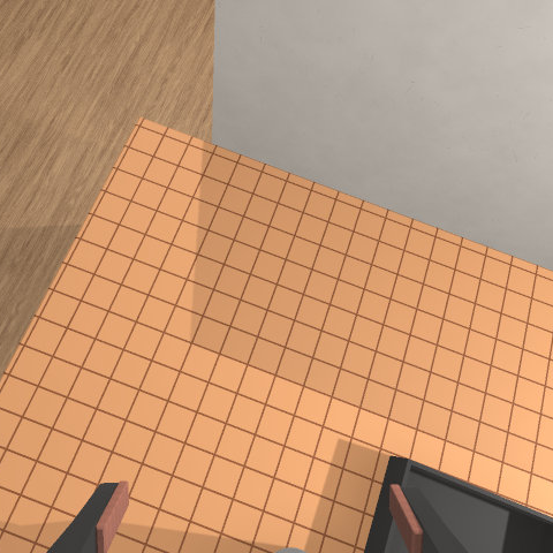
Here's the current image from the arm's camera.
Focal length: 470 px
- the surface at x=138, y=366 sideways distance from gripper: 0.090 metres left.
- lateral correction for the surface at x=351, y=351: Right.
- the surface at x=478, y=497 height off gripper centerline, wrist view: 0.131 metres down.
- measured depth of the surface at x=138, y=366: 0.353 metres.
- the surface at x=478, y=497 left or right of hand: Right.
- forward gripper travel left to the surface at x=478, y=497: 0.210 metres.
